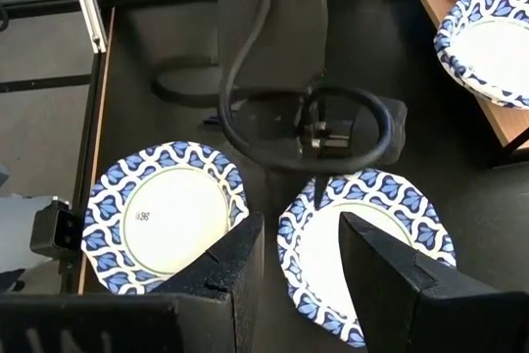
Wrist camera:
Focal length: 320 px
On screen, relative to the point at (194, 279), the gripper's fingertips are higher.
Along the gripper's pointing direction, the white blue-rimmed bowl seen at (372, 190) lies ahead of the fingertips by 254 millimetres.
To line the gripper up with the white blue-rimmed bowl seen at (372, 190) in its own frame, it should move 100 millimetres right and 96 millimetres down.
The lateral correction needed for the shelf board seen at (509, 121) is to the right.
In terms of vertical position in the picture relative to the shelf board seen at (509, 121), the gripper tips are further down.
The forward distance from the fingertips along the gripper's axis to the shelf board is 297 millimetres.
